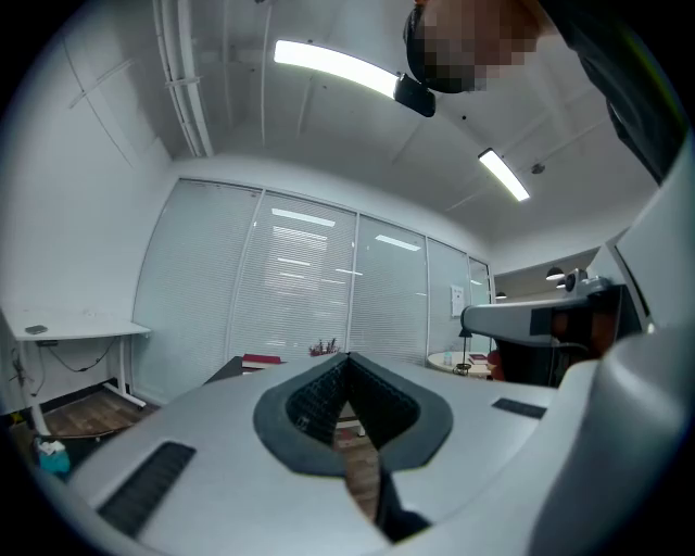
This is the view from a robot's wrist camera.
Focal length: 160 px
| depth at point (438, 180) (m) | 2.50 |
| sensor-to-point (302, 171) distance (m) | 1.72 |
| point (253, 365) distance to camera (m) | 0.94 |
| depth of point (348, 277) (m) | 1.68 |
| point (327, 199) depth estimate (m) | 1.76 |
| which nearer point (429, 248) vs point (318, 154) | point (318, 154) |
